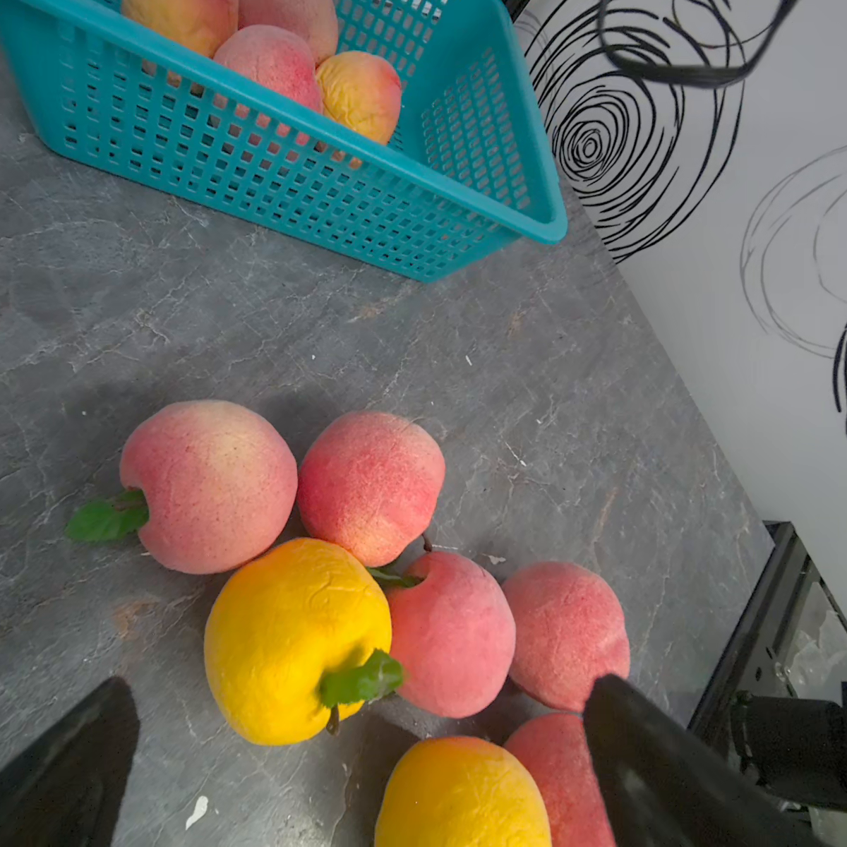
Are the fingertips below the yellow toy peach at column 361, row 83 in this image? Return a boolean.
true
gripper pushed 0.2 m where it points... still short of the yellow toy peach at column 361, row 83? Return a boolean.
true
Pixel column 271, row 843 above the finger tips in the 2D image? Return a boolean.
false
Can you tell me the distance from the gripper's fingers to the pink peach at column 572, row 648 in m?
0.212
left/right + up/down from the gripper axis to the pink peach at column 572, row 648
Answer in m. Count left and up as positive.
[-0.117, -0.131]
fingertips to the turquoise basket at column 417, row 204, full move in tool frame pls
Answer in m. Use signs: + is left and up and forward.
[-0.036, 0.072, 0.258]
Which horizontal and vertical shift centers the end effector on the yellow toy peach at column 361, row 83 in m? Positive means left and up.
[-0.001, 0.140]
